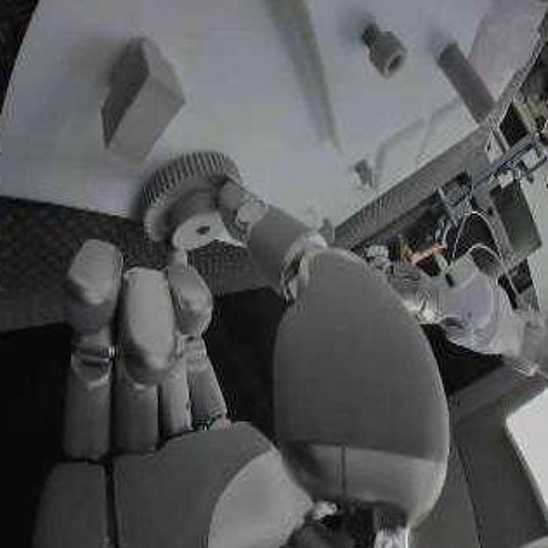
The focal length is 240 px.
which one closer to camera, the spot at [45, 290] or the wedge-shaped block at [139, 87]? the wedge-shaped block at [139, 87]
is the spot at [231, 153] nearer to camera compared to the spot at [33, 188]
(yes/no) no
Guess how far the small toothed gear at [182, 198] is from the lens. 10.8 cm
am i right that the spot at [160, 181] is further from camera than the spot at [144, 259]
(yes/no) no
